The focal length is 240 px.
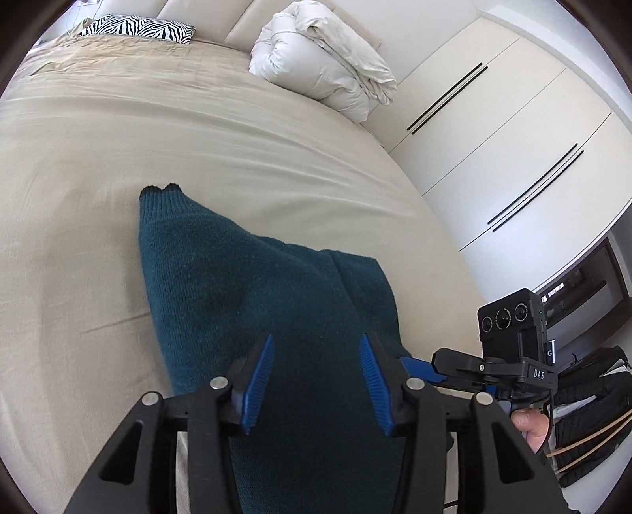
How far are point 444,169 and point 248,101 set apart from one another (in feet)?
5.10

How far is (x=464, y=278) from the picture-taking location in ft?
2.44

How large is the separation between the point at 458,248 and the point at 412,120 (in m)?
1.13

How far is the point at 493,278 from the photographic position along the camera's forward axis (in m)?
1.30

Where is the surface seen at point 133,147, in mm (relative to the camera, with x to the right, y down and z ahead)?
(-228, -157, 207)

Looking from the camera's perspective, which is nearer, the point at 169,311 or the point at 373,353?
the point at 373,353

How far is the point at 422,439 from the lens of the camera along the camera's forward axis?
51mm

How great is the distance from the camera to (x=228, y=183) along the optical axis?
0.917 ft

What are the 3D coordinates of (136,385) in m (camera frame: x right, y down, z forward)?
(-0.118, 0.074, 0.114)

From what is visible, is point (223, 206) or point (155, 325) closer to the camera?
point (155, 325)

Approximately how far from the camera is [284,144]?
1.438 feet

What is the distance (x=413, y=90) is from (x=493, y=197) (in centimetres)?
118.5

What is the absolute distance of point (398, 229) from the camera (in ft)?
1.76

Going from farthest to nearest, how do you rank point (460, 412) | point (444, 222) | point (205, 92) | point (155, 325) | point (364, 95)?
point (444, 222)
point (364, 95)
point (205, 92)
point (155, 325)
point (460, 412)

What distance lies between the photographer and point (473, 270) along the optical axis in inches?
55.60

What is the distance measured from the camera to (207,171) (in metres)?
0.27

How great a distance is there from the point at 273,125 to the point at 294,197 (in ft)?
0.85
